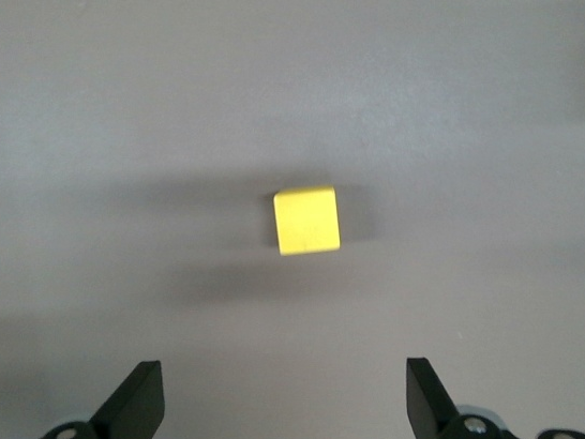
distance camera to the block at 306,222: 13.3 inches
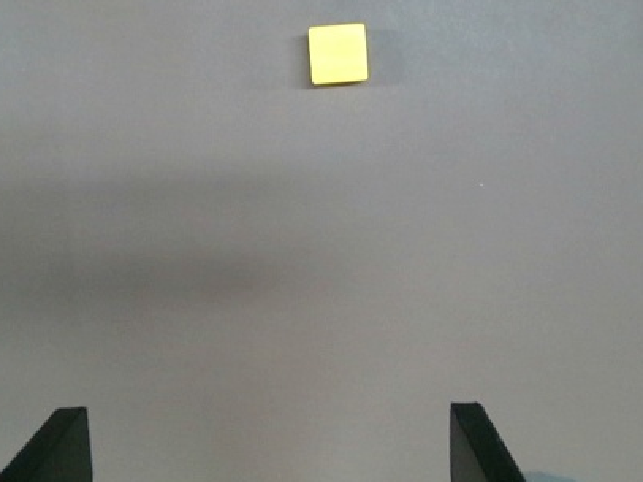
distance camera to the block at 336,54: 20.9 inches
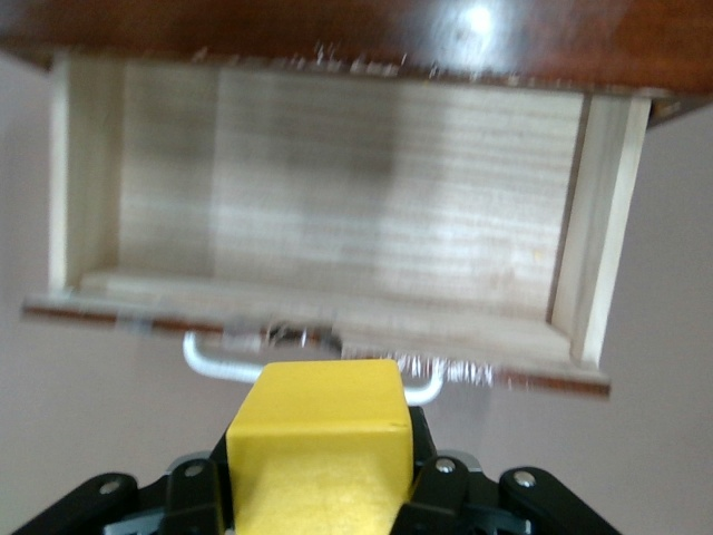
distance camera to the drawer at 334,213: 11.5 inches
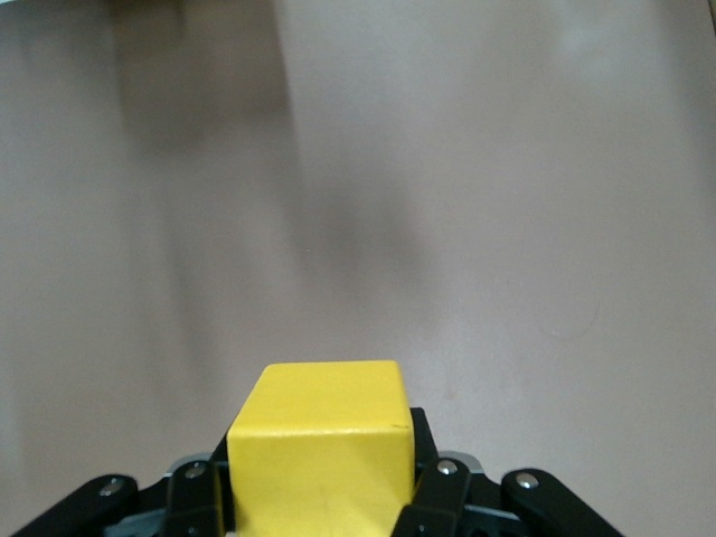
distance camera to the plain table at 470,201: 15.4 inches
